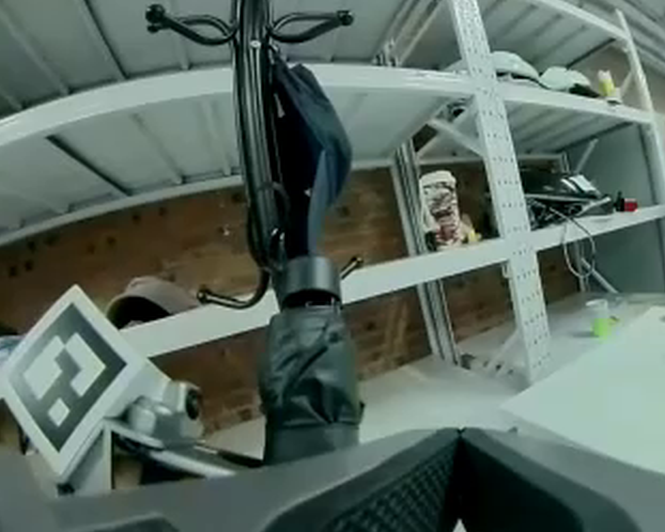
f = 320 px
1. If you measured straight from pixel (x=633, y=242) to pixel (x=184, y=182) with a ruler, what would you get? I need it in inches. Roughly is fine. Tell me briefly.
About 77 inches.
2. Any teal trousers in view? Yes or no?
No.
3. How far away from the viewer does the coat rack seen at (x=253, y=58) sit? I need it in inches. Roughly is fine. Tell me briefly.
Estimated at 16 inches.
